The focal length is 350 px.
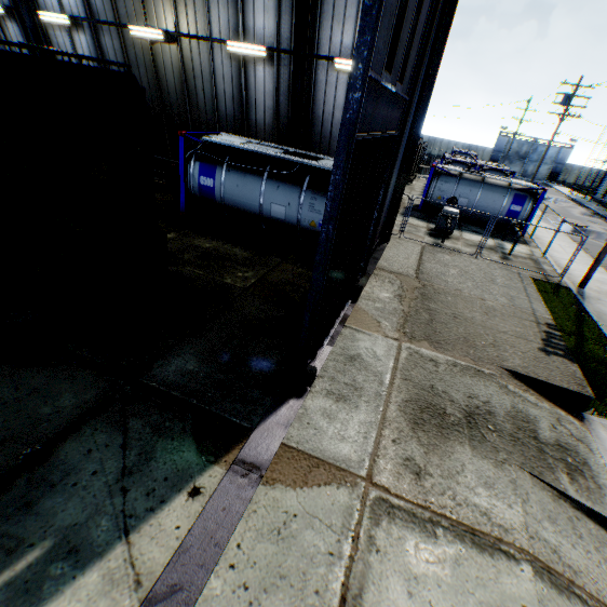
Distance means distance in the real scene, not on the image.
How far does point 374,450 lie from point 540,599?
102 inches

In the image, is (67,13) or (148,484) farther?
(67,13)

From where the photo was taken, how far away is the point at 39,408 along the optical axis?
5.33 metres

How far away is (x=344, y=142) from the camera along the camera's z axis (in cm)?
445

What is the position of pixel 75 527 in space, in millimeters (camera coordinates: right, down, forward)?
(-2699, 2656, 4018)

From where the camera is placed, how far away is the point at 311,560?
13.5 ft

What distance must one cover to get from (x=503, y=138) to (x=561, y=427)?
6708 centimetres

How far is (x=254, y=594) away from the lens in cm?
373

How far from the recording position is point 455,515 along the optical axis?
488 cm

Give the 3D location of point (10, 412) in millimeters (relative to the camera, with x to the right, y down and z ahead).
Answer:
(-4439, 1653, 5203)

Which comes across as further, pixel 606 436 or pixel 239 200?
pixel 239 200

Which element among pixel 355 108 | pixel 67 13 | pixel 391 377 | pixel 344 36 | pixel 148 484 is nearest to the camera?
pixel 355 108

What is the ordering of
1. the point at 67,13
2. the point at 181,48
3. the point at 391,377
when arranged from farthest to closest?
1. the point at 67,13
2. the point at 181,48
3. the point at 391,377

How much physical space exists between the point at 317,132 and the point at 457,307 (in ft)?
29.1

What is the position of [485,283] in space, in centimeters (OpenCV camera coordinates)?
(682, -72, 1294)

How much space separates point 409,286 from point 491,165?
26086mm

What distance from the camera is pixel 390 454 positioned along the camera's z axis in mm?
5622

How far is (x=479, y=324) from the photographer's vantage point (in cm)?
1004

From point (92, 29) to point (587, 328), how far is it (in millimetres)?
23056

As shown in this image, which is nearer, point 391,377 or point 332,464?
point 332,464

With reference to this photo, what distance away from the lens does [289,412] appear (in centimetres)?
600

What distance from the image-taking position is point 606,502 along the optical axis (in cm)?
594

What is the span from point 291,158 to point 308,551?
1099cm
